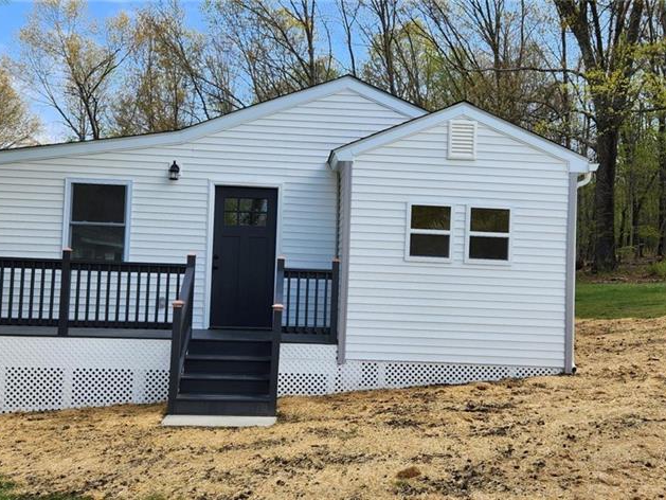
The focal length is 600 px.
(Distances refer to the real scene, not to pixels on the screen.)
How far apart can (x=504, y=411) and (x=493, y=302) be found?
1.61 m

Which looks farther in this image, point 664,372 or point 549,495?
point 664,372

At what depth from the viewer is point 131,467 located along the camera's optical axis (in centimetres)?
466

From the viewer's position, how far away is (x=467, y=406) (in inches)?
234

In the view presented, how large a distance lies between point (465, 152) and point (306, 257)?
2512 millimetres

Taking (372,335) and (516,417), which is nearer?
(516,417)

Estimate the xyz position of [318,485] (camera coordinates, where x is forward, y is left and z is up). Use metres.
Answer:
(4.09, 0.10, -1.59)

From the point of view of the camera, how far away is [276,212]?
8.06 m

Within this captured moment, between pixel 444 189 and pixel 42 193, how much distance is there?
16.5ft

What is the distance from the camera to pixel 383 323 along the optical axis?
274 inches

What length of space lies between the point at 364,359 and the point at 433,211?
190cm

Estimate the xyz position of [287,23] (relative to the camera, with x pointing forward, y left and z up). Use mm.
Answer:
(23284, 1728, 8680)

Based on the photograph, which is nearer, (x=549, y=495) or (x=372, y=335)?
(x=549, y=495)

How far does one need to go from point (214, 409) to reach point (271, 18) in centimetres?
2009

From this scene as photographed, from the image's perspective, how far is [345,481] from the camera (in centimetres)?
411

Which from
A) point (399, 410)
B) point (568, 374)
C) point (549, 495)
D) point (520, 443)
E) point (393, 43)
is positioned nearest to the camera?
point (549, 495)

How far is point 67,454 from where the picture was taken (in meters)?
5.07

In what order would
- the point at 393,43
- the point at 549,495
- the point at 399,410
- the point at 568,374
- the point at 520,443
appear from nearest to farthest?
the point at 549,495 < the point at 520,443 < the point at 399,410 < the point at 568,374 < the point at 393,43

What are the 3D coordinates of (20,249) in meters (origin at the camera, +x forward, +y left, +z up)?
(7.80, 3.93, 0.01)

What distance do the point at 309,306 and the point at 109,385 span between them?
2.56 m

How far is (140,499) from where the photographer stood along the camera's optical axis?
405 cm

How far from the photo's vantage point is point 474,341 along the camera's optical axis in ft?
23.0

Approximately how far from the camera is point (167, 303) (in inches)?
276
